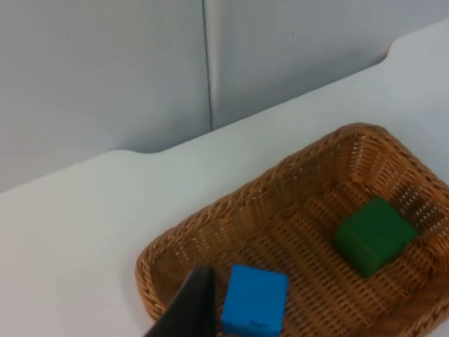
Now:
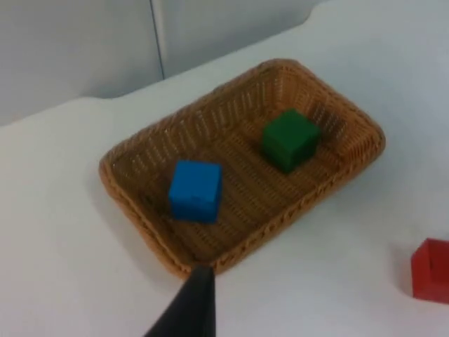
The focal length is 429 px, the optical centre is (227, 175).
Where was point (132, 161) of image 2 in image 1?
[176, 253]
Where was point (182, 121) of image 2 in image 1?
[238, 205]
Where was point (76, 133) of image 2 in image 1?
[107, 197]
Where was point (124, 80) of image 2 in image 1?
[166, 129]
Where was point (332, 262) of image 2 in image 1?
out of view
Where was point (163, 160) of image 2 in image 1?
[212, 248]
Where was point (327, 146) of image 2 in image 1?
[417, 240]
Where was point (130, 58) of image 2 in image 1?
[176, 106]
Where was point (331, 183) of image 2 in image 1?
[434, 316]
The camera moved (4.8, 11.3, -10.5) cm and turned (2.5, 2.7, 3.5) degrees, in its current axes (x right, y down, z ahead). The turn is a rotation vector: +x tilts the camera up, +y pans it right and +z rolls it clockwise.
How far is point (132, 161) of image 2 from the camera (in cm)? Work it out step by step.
In image 1: (176, 253)
Lens distortion: small
Corrected for the turn = (176, 253) rotated by (-2.5, -2.7, -3.5) degrees = (160, 277)
Disparity in y = 277 - 161 = 116 px
Pixels from centre = 277 - 175 = 102 px
Depth = (focal length * move down - pixels from centre * move ahead) / disparity = (429 * 11.3 - 102 * (-10.5)) / 116 = (4847.7 - (-1071)) / 116 = 5918.7 / 116 = 51.0 cm
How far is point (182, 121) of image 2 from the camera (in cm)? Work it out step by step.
In image 1: (238, 205)
Lens distortion: small
Corrected for the turn = (238, 205) rotated by (-2.5, -2.7, -3.5) degrees = (220, 224)
Disparity in y = 224 - 121 = 103 px
Pixels from centre = 224 - 175 = 49 px
Depth = (focal length * move down - pixels from centre * move ahead) / disparity = (429 * 11.3 - 49 * (-10.5)) / 103 = (4847.7 - (-514.5)) / 103 = 5362.2 / 103 = 52.1 cm
